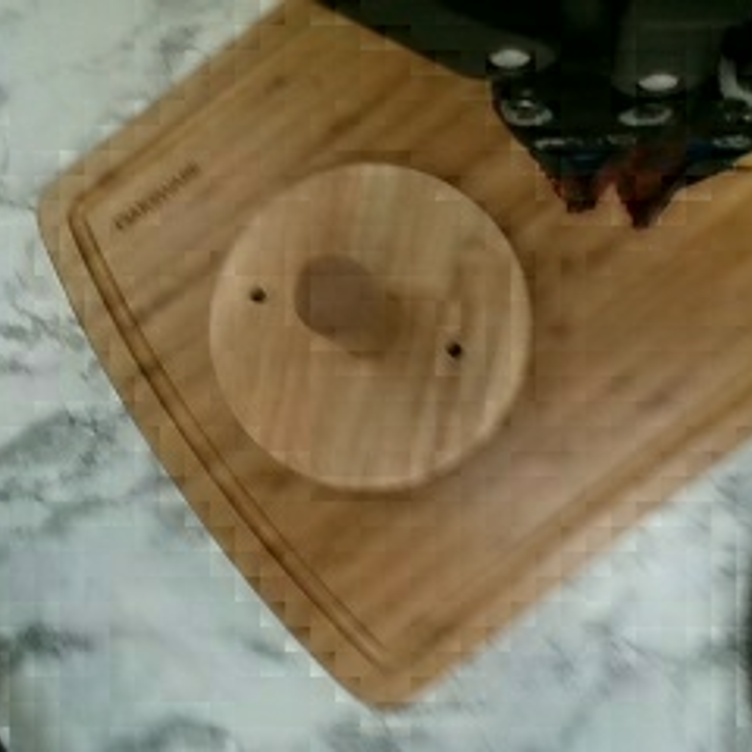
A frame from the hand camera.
Input: Would you mind estimating how wide the round wooden lid is (centimeters)?
Output: ~14.0 cm
Input: Where along the depth axis is the round wooden lid, counting from the camera (centimeters)?
Output: ~36.1 cm
